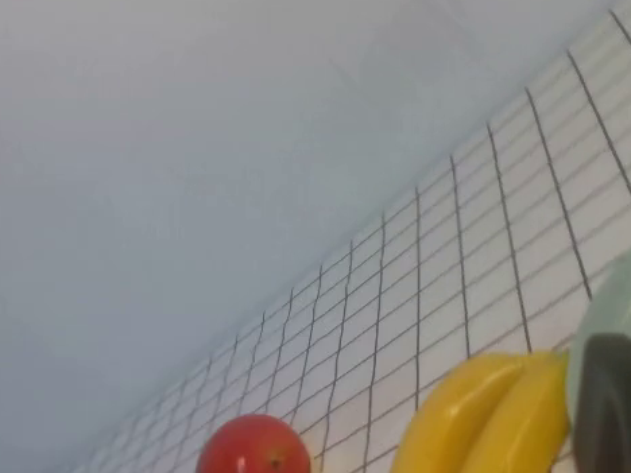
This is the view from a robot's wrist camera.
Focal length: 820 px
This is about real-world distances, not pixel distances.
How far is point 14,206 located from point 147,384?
~25.8 centimetres.
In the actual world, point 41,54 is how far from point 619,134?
~50.8 centimetres.
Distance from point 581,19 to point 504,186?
~17.7 centimetres.
